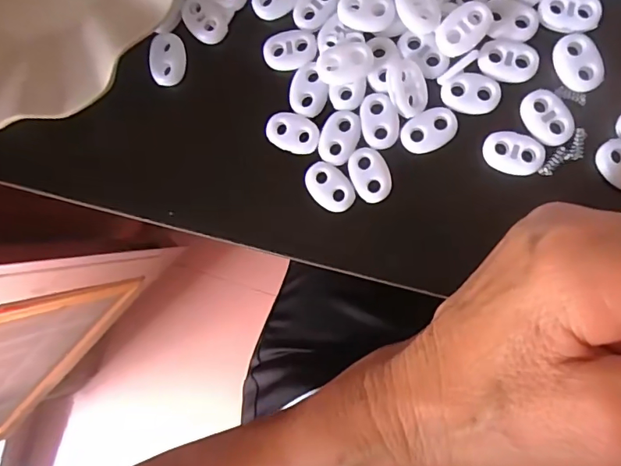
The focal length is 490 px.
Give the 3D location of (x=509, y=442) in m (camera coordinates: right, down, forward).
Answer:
(0.052, 0.054, 0.129)

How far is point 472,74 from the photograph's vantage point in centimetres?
19.1

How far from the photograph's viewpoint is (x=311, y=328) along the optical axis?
1.304ft

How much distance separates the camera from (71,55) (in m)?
0.217

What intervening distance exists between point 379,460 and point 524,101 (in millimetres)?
141

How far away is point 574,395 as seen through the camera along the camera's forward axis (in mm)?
117

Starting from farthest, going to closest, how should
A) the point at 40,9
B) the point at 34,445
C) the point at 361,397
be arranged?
the point at 34,445 → the point at 40,9 → the point at 361,397

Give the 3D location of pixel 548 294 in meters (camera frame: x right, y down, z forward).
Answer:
(0.060, 0.016, 0.124)

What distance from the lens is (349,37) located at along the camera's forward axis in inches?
7.64

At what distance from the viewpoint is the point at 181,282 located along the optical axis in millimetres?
1067

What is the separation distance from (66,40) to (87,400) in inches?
42.66

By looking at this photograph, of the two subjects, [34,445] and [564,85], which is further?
[34,445]

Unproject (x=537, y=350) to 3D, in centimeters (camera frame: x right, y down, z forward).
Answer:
(5.8, 3.0, 12.5)

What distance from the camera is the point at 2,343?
0.716m

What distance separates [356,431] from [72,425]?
1.179 m

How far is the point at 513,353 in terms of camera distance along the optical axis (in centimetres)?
13.0

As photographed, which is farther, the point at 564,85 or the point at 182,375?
the point at 182,375

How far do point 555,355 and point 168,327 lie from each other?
112.2 centimetres

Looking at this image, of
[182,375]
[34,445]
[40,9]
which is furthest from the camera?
[182,375]

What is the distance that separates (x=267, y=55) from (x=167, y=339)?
42.36 inches

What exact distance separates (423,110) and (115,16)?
134 millimetres

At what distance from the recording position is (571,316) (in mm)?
121

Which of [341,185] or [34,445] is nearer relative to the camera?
[341,185]
